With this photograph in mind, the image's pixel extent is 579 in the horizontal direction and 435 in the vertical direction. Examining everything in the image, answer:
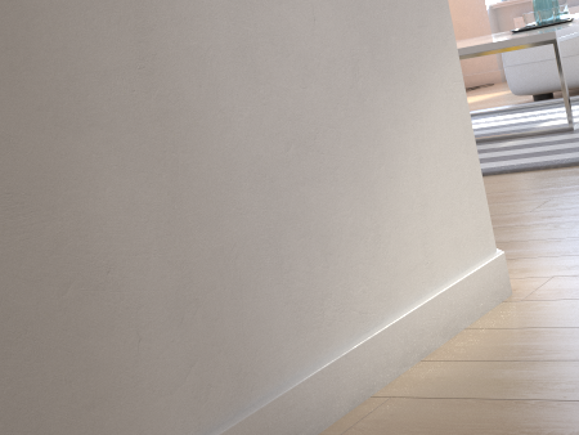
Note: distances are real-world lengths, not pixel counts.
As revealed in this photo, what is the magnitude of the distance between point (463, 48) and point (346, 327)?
3.27 metres

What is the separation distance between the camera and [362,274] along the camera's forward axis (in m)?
2.04

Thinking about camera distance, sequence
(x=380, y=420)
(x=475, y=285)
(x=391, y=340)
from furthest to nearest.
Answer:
(x=475, y=285)
(x=391, y=340)
(x=380, y=420)

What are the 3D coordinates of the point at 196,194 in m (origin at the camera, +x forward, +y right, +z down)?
(1.71, -0.14, -0.03)

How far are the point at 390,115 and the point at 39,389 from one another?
957mm

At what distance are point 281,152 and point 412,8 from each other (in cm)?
55

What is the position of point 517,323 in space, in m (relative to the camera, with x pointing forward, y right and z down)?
(2.25, 0.45, 0.21)

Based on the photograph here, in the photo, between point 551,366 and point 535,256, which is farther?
point 535,256

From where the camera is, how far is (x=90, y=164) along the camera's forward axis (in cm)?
154

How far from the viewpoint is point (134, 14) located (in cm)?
163

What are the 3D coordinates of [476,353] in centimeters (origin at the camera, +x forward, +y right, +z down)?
(212, 34, 25)

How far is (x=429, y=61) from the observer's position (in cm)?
229

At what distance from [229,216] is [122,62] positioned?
306mm

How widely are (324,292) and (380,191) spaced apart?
0.86 ft

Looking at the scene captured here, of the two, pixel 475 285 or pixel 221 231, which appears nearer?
pixel 221 231

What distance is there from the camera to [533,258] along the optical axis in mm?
2758

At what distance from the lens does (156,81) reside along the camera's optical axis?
5.42 ft

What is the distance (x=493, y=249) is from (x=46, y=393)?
124cm

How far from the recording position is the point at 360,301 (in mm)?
2030

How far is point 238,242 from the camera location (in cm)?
177

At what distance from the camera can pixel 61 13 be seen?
4.97 feet

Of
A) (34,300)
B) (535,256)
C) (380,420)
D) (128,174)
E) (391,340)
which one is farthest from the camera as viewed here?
(535,256)

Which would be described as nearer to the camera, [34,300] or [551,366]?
[34,300]
